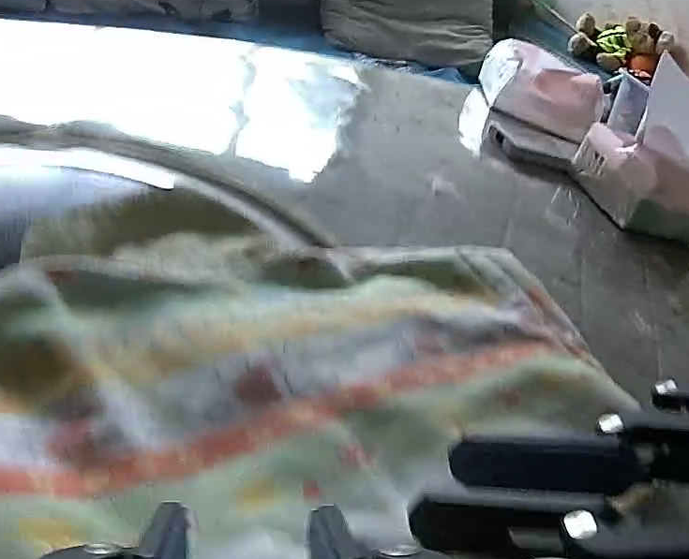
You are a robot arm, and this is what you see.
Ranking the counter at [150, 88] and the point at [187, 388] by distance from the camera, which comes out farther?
counter
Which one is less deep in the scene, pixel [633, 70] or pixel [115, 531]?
pixel [115, 531]
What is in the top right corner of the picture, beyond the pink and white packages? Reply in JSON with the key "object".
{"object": "stuffed toys"}
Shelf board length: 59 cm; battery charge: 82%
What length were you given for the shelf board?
59 cm
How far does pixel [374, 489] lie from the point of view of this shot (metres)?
0.197
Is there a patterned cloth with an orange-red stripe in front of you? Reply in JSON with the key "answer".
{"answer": "yes"}
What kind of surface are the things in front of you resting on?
a shiny grey tabletop
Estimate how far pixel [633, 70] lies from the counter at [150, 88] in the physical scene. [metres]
1.926
